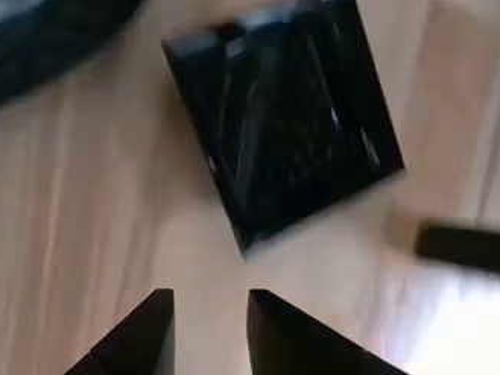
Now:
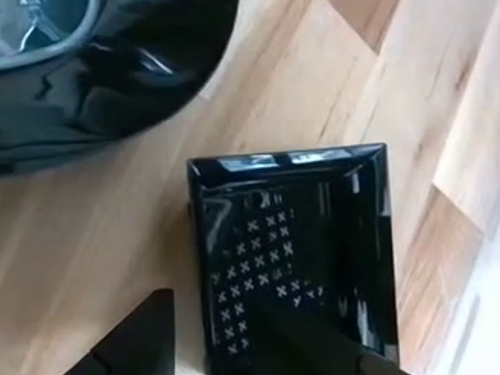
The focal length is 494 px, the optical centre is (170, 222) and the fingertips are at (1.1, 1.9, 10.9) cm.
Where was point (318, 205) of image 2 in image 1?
[310, 55]
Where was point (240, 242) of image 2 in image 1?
[243, 107]
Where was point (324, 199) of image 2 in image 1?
[313, 48]
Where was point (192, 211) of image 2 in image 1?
[181, 94]
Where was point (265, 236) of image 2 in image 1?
[265, 94]
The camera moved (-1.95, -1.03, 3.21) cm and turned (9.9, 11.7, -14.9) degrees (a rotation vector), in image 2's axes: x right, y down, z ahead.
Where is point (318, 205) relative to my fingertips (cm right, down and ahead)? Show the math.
In image 1: (310, 55)
Lens distortion: small
Without the rotation = (310, 55) rotated by (-9.9, -11.7, 14.9) degrees = (228, 175)
Disparity in x = 228 - 318 = -90 px
Pixels from centre = 228 - 170 = 58 px
Depth = (focal length · move right - pixels from centre · move ahead) / disparity = (494 · (-1.95) - 58 · 3.21) / (-90) = (-963.3 - 186.18) / (-90) = -1149.48 / (-90) = 12.8 cm
Right of the camera = (x - centre x) · depth / focal length = (318 - 170) · 12.8 / 494 = 3.8 cm
Down from the camera = (y - centre y) · depth / focal length = (205 - 222) · 12.8 / 494 = -0.4 cm
From the fingertips = (right, down, depth) - fingertips = (3.8, -0.4, 12.8) - (1.1, 1.9, 10.9) = (2.7, -2.3, 1.9) cm
Would the fingertips close on that exact spot? no
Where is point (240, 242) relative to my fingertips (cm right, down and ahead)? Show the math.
In image 1: (243, 107)
Lens distortion: small
Without the rotation = (243, 107) rotated by (-9.9, -11.7, 14.9) degrees = (157, 203)
Disparity in x = 157 - 240 = -83 px
Pixels from centre = 157 - 170 = -13 px
Depth = (focal length · move right - pixels from centre · move ahead) / disparity = (494 · (-1.95) - (-13) · 3.21) / (-83) = (-963.3 - (-41.73)) / (-83) = -921.57 / (-83) = 11.1 cm
Right of the camera = (x - centre x) · depth / focal length = (240 - 170) · 11.1 / 494 = 1.6 cm
Down from the camera = (y - centre y) · depth / focal length = (242 - 222) · 11.1 / 494 = 0.4 cm
From the fingertips = (right, down, depth) - fingertips = (1.6, 0.4, 11.1) - (1.1, 1.9, 10.9) = (0.5, -1.5, 0.2) cm
Would the fingertips close on that exact spot? maybe
